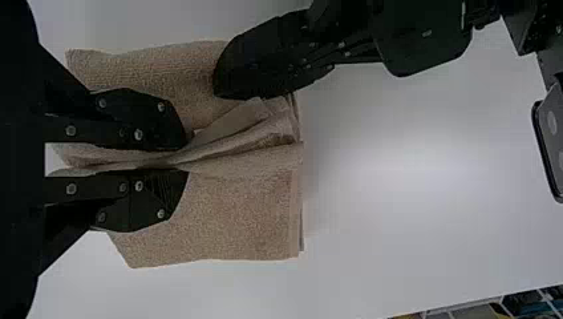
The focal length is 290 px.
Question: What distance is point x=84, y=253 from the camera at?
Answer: Approximately 13.0 inches.

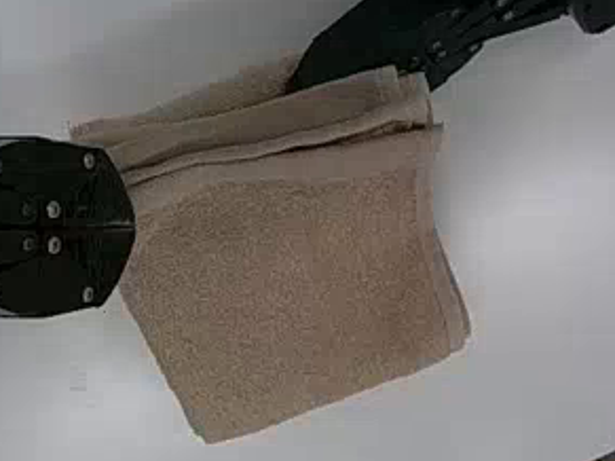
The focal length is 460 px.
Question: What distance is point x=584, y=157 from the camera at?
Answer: Approximately 12.0 inches.

